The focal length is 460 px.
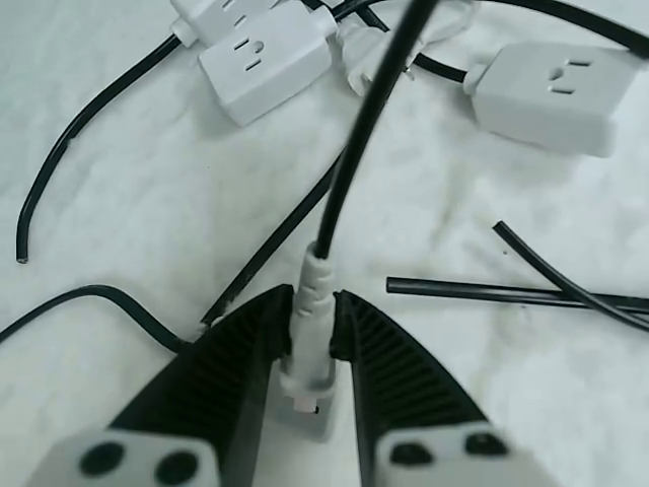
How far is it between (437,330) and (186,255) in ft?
0.330

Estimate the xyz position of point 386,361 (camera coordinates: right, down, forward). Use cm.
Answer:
(1.2, 2.7, 10.3)

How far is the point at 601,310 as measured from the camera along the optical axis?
142 mm

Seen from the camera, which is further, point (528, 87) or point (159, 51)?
point (159, 51)

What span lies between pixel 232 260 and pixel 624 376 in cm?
13.7

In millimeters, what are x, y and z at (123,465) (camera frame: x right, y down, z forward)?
(-32, 34, 70)

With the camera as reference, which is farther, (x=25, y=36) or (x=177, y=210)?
(x=25, y=36)

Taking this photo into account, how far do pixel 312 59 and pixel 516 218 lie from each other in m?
0.098

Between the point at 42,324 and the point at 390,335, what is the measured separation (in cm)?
14.9

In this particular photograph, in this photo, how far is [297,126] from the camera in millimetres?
191

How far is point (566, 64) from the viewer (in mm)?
149

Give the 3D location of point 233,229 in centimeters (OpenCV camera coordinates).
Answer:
(-4.0, -0.6, 18.1)

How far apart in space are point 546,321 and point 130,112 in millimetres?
194

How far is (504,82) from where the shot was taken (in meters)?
0.158

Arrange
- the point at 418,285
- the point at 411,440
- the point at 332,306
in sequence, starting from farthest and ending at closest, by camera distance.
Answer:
1. the point at 418,285
2. the point at 332,306
3. the point at 411,440

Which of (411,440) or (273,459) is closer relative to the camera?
(411,440)

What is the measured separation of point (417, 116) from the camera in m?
0.182

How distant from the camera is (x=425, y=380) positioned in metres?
0.096

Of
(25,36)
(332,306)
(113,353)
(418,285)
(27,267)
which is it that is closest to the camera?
(332,306)

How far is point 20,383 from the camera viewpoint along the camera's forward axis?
6.97 inches

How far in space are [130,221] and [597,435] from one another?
18.5 cm

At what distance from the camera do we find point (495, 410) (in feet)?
0.471

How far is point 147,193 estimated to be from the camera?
195 millimetres
